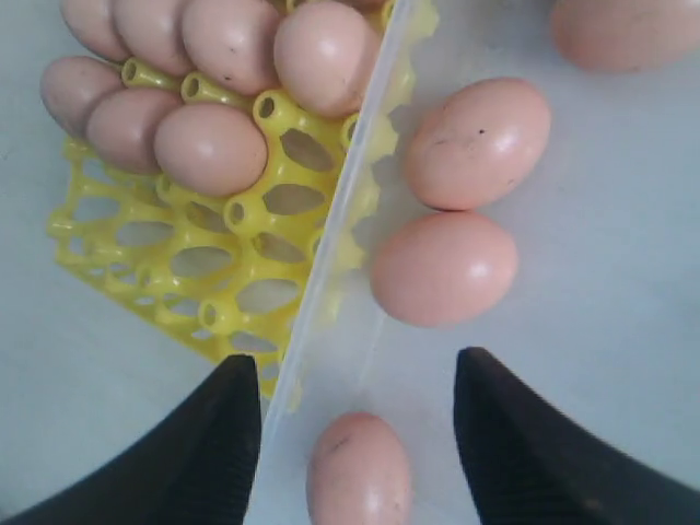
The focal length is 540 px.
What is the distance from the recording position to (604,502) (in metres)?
0.063

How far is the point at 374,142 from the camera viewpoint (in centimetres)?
21.1

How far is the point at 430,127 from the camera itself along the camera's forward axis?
0.202 meters

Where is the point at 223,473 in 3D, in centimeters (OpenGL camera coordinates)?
(-2.1, -3.9, -9.2)

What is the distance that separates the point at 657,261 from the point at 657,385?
4.4 centimetres

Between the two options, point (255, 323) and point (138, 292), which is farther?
point (138, 292)

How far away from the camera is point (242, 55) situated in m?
0.227

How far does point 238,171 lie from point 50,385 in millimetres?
259

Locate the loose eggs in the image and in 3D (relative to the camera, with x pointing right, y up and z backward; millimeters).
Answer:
(443, 268), at (34, -10, -192)

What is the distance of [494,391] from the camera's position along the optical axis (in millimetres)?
95

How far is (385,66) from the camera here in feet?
0.657

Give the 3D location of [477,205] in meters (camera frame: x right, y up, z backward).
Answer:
(0.049, 0.014, -0.206)

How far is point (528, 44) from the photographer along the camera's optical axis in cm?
22.4

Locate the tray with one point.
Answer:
(208, 273)

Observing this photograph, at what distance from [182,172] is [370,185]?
8.2cm

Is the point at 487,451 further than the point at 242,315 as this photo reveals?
No

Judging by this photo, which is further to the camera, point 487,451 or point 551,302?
point 551,302

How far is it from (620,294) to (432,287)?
0.071 m

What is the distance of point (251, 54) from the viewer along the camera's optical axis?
227 millimetres
